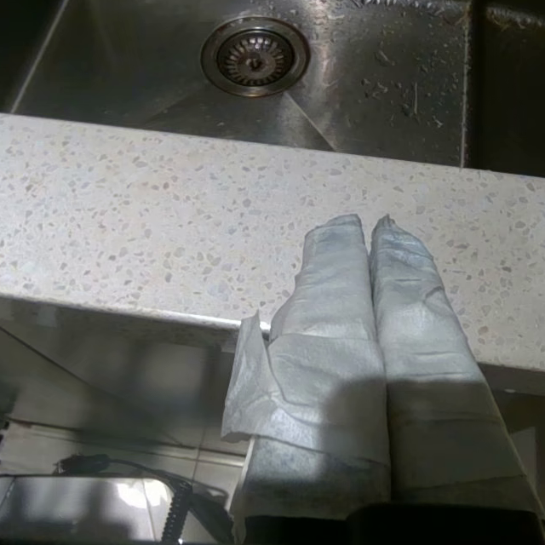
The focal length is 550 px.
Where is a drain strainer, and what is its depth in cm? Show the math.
Pixel: (254, 58)
Endpoints: (201, 57), (306, 57)
Apparent size = 306 - 201 = 105 px
Real size ≈ 12.2 cm
Distance from the camera = focal length × real size / apparent size = 550 × 12.2 / 105 = 63.9 cm
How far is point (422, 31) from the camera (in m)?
0.659
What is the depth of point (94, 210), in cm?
26.8
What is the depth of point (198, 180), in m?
0.276
